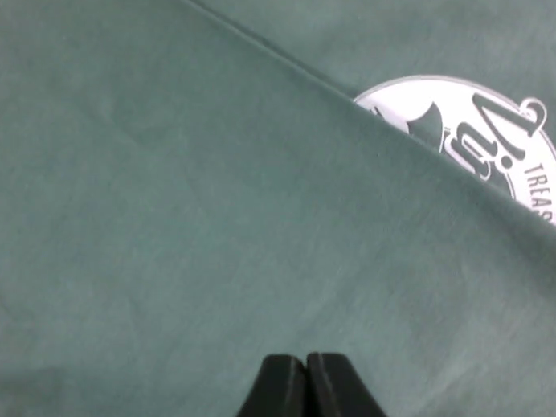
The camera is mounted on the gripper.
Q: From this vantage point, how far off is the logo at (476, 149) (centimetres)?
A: 22.1 cm or so.
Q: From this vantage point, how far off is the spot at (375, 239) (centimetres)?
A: 21.6 cm or so.
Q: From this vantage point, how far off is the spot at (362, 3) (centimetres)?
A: 22.8 cm or so.
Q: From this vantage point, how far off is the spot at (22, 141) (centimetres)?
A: 22.7 cm or so.
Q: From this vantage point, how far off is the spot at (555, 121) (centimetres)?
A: 22.2 cm or so.
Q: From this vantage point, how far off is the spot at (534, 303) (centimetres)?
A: 21.1 cm or so.
